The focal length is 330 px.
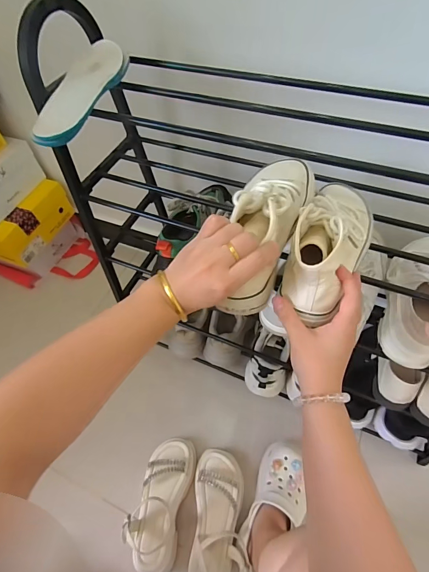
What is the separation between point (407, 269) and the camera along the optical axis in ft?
1.801

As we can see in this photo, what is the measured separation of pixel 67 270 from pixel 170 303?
34.51 inches

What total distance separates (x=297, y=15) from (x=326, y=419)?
2.974 ft

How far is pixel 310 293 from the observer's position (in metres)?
0.347

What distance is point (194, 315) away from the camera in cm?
82.4

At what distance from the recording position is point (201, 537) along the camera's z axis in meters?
0.638

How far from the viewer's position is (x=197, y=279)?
0.304 m

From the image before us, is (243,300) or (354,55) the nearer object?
(243,300)

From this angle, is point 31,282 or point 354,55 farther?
point 31,282

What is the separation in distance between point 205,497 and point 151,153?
0.735m

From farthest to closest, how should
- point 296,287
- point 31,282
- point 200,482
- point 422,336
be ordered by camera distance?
1. point 31,282
2. point 200,482
3. point 422,336
4. point 296,287

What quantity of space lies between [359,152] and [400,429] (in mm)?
570

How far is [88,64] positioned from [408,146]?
52.0 cm

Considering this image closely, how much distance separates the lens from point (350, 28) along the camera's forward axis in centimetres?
76.0

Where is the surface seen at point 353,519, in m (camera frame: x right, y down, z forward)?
(0.113, 0.190, 0.269)

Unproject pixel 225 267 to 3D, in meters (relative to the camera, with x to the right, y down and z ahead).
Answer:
(0.010, -0.016, 0.292)

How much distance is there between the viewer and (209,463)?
28.10 inches

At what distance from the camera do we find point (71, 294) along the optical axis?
1243mm

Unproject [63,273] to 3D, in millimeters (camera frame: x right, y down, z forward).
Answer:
(-492, -42, 1081)

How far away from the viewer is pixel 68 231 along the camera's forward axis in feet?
3.821

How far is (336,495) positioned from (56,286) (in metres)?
1.197

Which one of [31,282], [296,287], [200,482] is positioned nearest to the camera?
[296,287]

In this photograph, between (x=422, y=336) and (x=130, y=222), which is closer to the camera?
(x=422, y=336)
